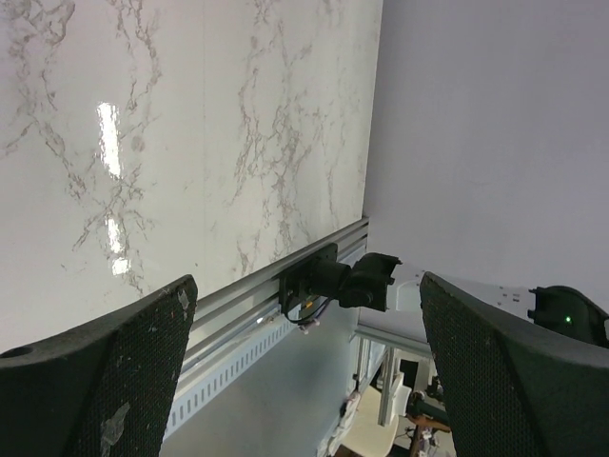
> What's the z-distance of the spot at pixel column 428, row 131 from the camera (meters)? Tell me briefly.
0.80m, roughly.
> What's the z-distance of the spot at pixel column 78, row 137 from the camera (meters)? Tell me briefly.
0.26m, roughly.
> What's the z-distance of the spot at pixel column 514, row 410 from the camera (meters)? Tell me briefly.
0.08m, roughly.
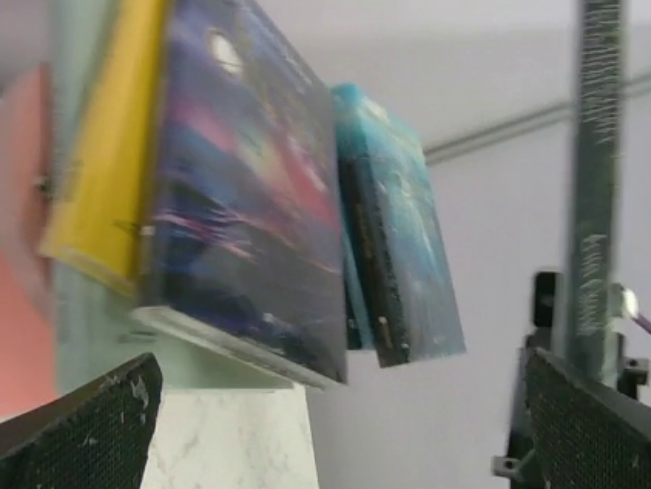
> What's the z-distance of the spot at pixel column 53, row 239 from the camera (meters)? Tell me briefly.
0.23m, roughly.
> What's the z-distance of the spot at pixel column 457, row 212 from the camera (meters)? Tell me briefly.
1.04m, roughly.
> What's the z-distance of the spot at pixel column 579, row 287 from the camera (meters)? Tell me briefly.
0.17m, roughly.
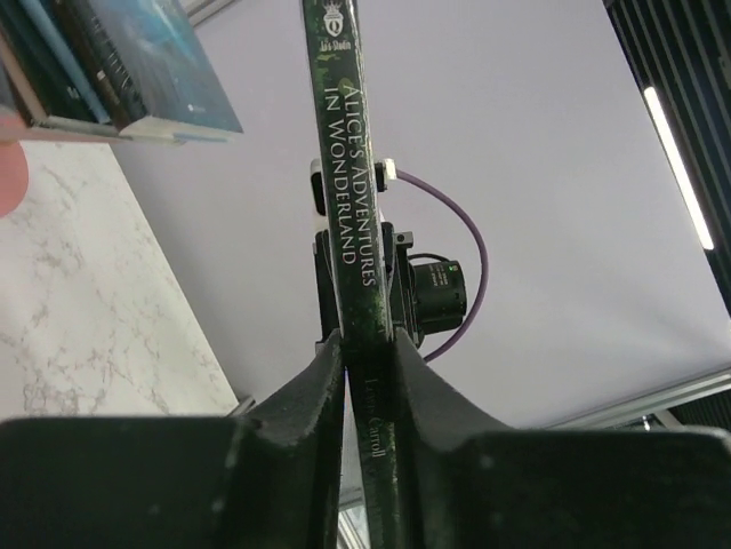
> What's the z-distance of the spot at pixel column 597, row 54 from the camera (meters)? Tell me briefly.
0.75m, roughly.
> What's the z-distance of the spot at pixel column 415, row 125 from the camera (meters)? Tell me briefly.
0.82m, roughly.
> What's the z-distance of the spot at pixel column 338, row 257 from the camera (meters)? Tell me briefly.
0.12m, roughly.
